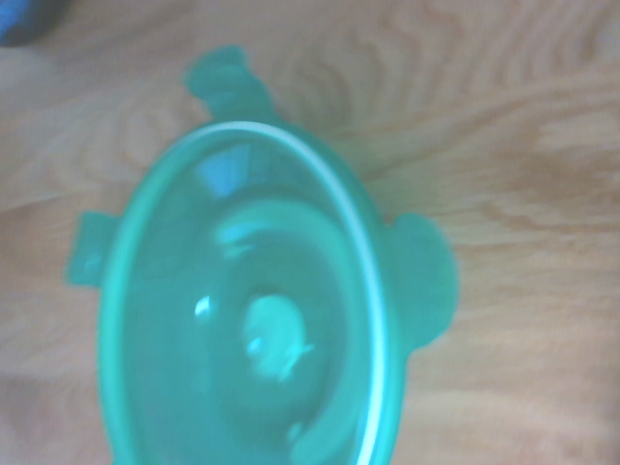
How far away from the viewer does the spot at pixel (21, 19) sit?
37.1 cm.
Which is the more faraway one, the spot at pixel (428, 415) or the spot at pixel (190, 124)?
The spot at pixel (190, 124).
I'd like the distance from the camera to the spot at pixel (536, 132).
19.6 cm.
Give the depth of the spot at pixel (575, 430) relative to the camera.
18.6 cm.
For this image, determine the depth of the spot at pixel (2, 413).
41.3 cm.
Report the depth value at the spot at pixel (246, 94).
27.8 cm.
